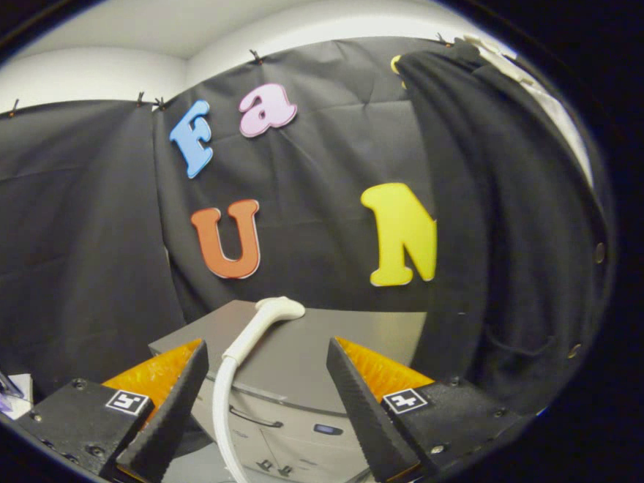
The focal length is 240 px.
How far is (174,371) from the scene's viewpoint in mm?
83

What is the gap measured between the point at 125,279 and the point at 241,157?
660mm

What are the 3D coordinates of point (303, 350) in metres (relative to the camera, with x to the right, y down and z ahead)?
(-0.022, 0.199, 0.341)

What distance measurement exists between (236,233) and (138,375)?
713 mm

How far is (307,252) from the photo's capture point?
0.69m

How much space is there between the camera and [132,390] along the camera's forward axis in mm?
55

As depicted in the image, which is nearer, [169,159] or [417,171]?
[417,171]

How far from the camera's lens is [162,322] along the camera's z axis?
2.435 ft

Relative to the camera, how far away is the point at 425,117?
20.5 cm

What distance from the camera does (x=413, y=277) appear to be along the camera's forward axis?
2.046ft

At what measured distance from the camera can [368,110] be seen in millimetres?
577

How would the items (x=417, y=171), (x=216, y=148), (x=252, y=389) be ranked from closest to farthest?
(x=252, y=389)
(x=417, y=171)
(x=216, y=148)

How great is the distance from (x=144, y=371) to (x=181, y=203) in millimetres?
872

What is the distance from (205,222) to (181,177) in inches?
9.73

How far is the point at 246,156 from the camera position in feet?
2.26

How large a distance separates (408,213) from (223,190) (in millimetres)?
589

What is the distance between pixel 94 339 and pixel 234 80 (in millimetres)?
1243

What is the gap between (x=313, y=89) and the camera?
0.59m

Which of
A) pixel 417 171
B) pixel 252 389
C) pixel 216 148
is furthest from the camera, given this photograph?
pixel 216 148

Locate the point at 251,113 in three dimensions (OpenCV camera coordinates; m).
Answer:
(-0.207, -0.498, 0.651)

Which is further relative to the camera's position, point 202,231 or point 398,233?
point 202,231

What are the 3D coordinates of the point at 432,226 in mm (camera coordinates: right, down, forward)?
(297, -47, 579)
